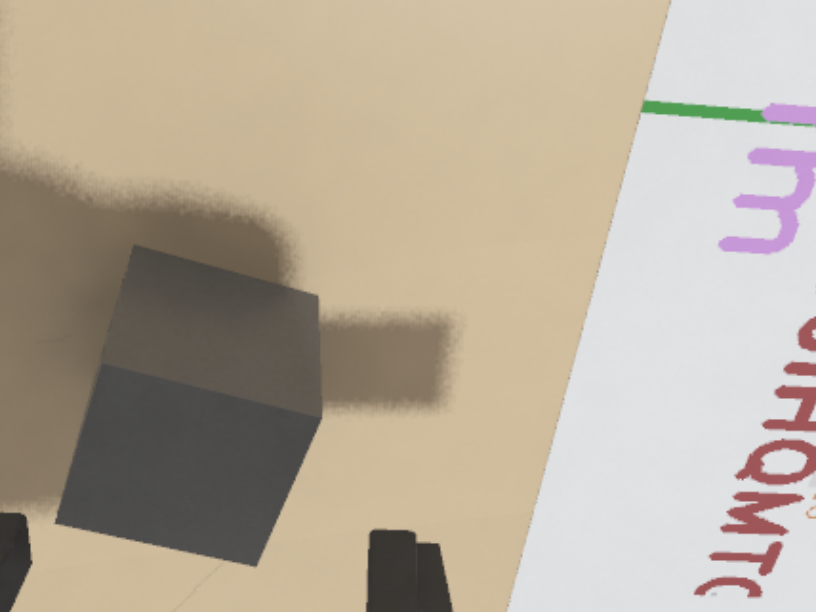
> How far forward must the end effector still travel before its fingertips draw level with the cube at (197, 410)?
7 millimetres from the fingertips.
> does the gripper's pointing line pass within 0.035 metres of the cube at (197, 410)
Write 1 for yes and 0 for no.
1
